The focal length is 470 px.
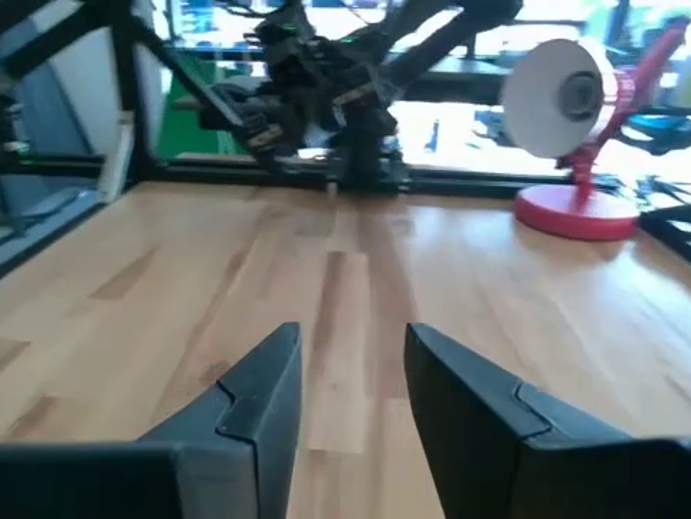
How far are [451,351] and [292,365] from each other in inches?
1.18

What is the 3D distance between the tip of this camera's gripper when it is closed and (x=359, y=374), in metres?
0.250

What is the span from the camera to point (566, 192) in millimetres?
683

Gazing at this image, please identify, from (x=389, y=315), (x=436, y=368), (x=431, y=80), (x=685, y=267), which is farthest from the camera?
(x=431, y=80)

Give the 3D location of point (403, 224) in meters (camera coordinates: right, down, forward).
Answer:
(0.076, -0.046, 0.621)

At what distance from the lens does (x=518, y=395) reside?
7.2cm

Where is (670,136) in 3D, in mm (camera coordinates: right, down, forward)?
(2104, -800, 3148)

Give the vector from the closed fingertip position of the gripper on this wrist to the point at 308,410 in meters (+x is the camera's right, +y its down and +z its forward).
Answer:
(-0.029, 0.083, 0.204)

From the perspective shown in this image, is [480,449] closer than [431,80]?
Yes

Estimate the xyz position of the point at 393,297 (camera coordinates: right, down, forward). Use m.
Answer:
(0.046, 0.037, 0.453)

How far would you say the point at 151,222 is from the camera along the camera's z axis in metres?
0.591

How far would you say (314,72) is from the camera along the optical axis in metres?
0.577

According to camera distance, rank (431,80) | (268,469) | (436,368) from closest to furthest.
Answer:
1. (268,469)
2. (436,368)
3. (431,80)

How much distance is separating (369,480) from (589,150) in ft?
1.758

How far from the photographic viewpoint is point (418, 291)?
464mm

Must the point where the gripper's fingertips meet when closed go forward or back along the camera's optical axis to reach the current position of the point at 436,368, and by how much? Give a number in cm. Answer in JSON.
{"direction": "back", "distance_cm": 2.4}

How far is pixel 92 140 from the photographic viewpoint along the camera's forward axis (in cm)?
326.6

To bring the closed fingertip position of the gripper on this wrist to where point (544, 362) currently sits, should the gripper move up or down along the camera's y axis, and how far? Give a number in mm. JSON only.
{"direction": "down", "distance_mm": 62}

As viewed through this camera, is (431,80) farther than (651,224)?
Yes

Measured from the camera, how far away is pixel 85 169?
0.756 meters

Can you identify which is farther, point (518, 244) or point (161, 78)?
point (161, 78)

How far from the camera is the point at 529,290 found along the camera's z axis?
478mm

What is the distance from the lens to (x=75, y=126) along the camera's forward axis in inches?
126.16

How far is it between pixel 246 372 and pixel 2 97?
879 millimetres

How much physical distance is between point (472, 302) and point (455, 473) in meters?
0.386

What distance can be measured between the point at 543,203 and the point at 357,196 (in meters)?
0.255

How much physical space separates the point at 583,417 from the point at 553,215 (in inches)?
23.44
